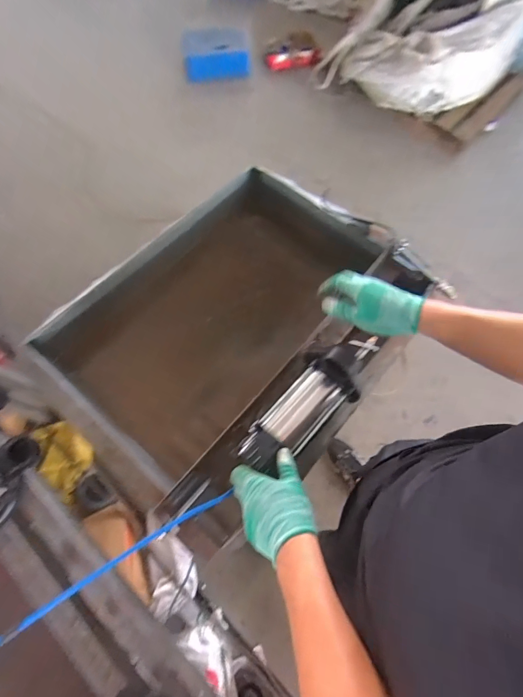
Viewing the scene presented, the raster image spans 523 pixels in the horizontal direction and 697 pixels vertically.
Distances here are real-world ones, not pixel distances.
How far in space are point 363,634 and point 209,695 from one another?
0.312m

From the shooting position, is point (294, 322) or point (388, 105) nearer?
point (294, 322)

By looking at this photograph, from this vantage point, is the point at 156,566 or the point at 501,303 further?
the point at 501,303

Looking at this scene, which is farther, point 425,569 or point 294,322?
point 294,322

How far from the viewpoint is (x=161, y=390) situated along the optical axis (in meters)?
0.840

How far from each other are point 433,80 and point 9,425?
2.327 m

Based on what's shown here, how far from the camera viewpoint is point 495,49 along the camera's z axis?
168.8 cm

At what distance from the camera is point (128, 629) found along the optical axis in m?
0.517

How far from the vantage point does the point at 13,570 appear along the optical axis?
540 millimetres

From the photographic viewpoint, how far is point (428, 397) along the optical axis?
1.405 meters

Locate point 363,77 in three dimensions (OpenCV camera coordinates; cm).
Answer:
(55.5, -148.4, 187.1)

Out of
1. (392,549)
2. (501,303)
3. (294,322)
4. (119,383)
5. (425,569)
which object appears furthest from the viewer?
(501,303)

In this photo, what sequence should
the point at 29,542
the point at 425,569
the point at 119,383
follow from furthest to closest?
1. the point at 119,383
2. the point at 29,542
3. the point at 425,569

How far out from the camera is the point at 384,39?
1.860 meters

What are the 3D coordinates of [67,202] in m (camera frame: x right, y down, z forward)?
(-1.089, -0.823, 1.926)

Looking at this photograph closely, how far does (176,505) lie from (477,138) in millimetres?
2461

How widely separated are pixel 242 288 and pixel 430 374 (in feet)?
3.101

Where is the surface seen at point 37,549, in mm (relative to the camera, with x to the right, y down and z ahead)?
(-368, 330, 563)

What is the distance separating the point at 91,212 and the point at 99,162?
0.273 meters

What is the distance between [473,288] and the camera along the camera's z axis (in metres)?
1.697

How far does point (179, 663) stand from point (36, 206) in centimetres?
217.0

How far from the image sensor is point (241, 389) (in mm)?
896

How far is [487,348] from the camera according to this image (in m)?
0.448
